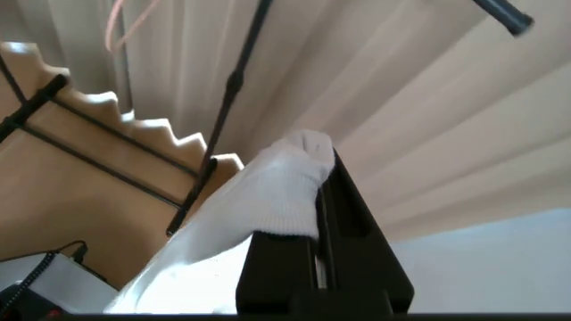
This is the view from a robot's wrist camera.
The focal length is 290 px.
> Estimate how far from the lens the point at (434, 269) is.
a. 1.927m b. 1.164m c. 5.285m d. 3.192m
b
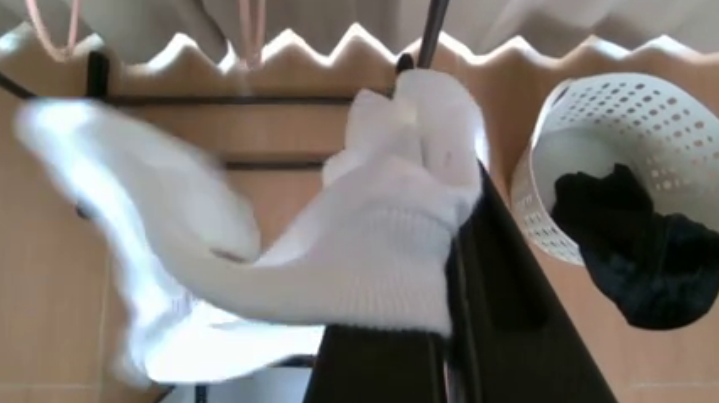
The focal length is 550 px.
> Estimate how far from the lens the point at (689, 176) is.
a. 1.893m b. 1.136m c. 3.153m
b
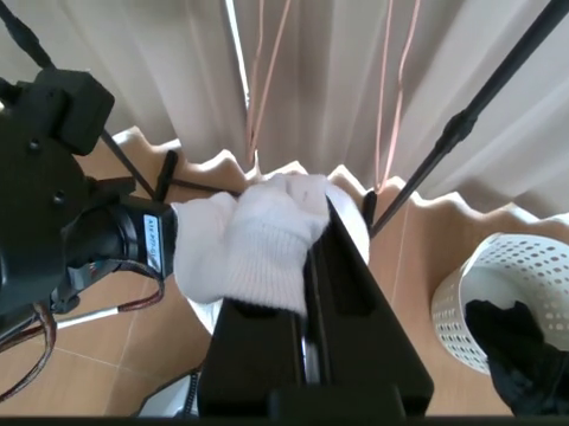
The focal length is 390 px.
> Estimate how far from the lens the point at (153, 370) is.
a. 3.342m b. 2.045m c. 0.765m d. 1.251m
d
